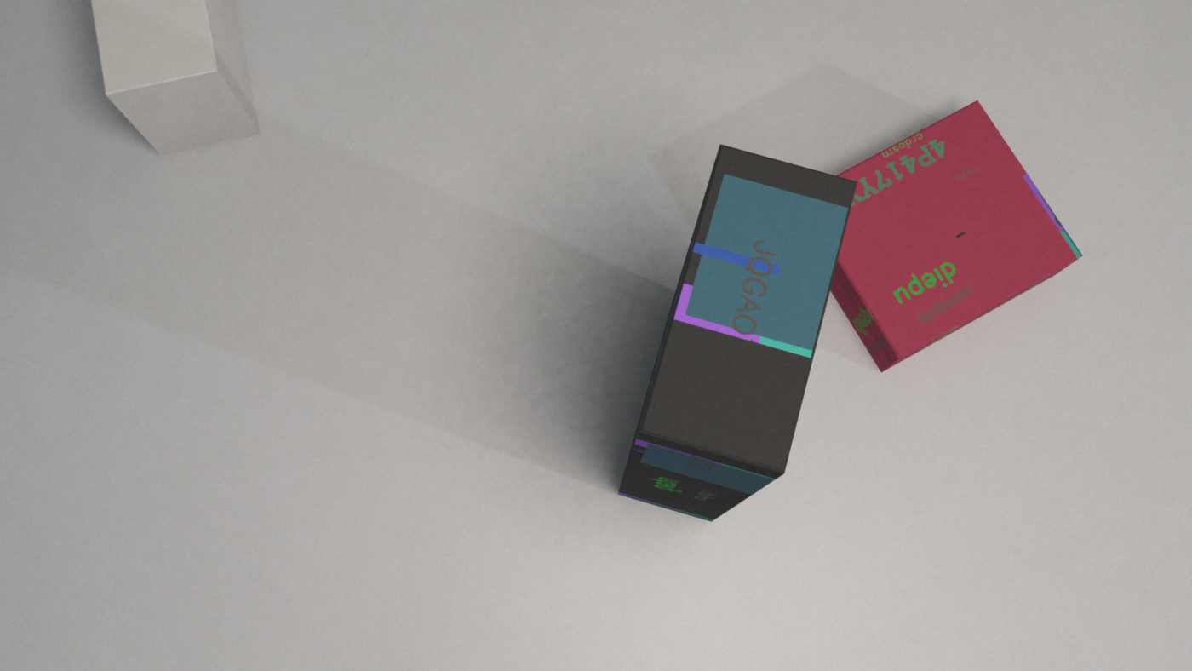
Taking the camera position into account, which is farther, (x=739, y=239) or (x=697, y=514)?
(x=697, y=514)

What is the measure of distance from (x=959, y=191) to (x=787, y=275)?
19.0cm

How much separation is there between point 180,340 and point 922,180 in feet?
1.03

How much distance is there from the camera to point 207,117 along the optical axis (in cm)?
47.6

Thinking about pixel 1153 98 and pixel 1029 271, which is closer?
pixel 1029 271

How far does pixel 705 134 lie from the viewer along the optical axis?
0.51m

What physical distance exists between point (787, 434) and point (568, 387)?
18.7cm

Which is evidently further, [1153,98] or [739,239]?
[1153,98]

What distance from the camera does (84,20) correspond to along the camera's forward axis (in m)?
0.51

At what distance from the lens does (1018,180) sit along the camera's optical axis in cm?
47.3

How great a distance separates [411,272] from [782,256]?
21.8 cm

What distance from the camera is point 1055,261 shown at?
1.525 feet

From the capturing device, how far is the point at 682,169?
19.77 inches

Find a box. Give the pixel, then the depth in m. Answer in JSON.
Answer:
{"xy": [942, 236], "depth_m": 0.467}

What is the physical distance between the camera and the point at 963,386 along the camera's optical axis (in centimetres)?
48.2

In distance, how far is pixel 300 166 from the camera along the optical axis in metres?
0.50

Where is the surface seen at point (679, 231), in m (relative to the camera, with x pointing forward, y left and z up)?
(0.496, -0.036, 0.045)

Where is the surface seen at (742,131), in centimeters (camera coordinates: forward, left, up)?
(50.7, -6.4, 8.9)
